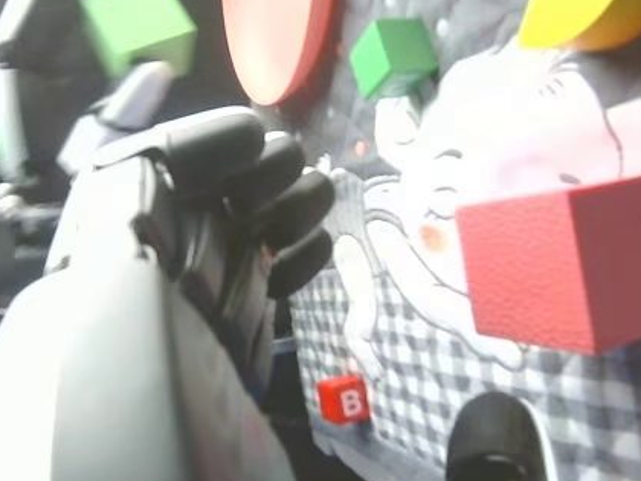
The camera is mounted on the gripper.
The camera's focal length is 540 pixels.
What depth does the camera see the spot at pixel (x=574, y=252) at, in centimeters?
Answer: 13.3
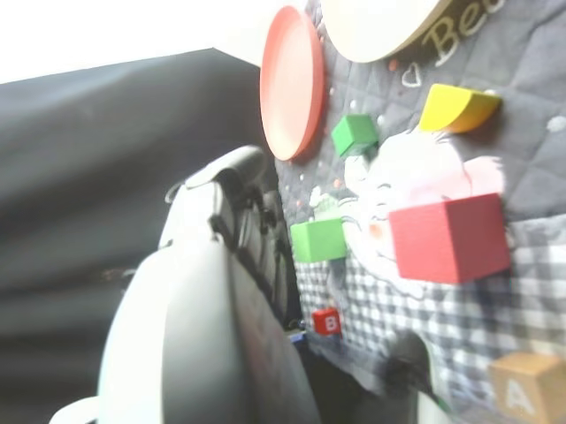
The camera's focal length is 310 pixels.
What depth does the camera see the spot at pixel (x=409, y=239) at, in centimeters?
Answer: 17.3
